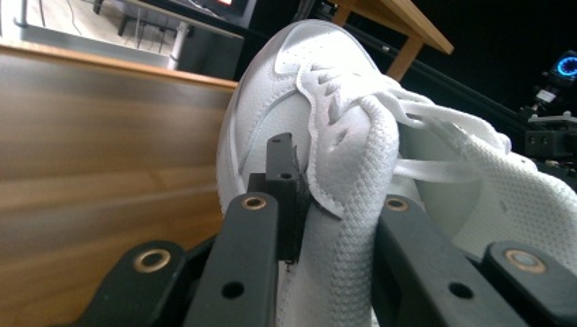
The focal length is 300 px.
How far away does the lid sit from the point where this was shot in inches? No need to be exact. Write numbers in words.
not in the image

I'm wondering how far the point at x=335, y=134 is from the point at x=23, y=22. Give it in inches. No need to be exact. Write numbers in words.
seventy-three inches

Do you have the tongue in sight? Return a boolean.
true

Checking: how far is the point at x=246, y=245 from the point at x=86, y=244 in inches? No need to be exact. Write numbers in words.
fourteen inches

